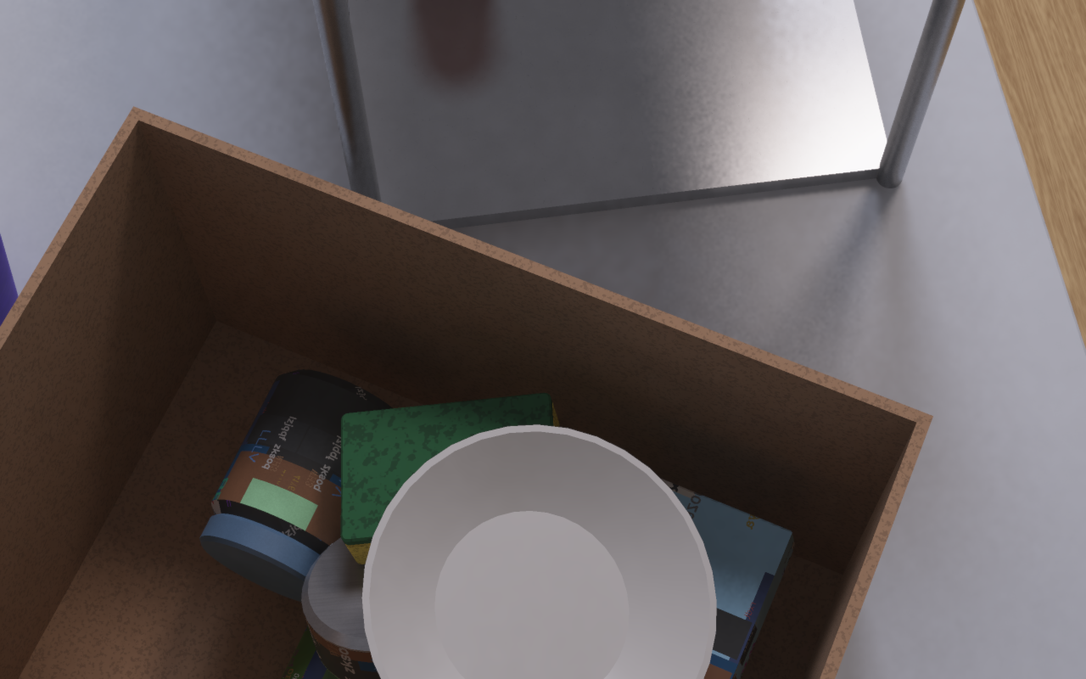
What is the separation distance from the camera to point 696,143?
107.9cm

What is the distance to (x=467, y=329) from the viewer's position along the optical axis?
90.2 centimetres

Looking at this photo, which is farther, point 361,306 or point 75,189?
point 75,189

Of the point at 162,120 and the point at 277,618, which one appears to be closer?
the point at 162,120

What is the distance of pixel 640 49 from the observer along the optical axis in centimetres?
110.5

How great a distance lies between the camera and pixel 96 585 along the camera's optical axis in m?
0.982

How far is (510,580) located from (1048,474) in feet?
1.134

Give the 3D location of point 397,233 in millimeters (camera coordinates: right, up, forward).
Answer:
(-65, 47, 837)

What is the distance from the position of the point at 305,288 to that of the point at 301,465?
0.326 ft

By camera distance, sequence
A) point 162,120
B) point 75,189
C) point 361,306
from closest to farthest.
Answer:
point 162,120 < point 361,306 < point 75,189

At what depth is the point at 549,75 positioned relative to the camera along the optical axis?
109.8 centimetres

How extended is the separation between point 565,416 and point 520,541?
13.7 cm

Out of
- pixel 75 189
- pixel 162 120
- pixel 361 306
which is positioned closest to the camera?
pixel 162 120

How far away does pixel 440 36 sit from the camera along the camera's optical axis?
43.66 inches

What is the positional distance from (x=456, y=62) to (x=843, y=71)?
22.7cm

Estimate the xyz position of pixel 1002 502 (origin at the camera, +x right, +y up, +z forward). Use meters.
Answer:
(0.245, -0.087, 1.002)

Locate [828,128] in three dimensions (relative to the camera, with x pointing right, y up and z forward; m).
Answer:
(0.165, 0.122, 1.082)

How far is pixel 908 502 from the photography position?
1.002m

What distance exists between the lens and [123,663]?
3.167 ft

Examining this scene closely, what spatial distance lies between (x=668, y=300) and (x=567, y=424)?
0.127 meters

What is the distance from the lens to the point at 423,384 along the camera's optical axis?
3.265 ft

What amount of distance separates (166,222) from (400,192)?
0.589 feet
